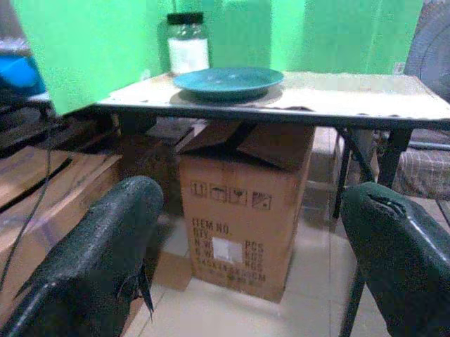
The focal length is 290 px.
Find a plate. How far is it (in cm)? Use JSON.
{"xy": [228, 80], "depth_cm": 68.0}
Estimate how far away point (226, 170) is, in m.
0.740
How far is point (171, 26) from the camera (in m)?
0.721
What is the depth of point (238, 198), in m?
0.766
